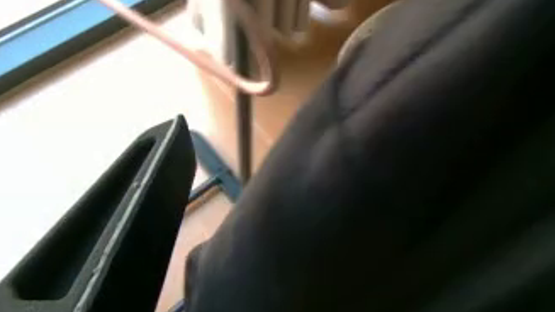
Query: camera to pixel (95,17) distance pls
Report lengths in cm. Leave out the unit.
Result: 130.9
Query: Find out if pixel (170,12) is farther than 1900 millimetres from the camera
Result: no
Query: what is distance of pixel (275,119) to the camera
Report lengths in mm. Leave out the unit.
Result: 1276
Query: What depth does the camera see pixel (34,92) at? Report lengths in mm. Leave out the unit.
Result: 1275
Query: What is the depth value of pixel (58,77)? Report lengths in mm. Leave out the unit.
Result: 1290
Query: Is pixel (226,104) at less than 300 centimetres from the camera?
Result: yes
